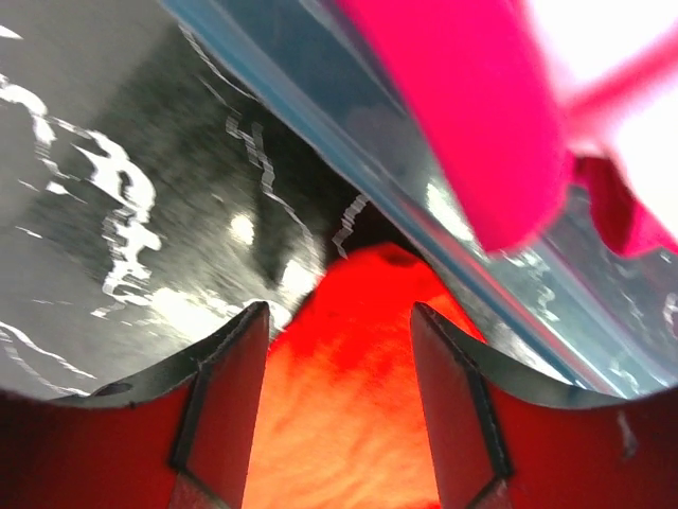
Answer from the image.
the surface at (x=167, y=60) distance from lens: 12 cm
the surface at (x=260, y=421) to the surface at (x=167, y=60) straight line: 15 cm
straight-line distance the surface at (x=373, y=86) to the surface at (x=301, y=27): 3 cm
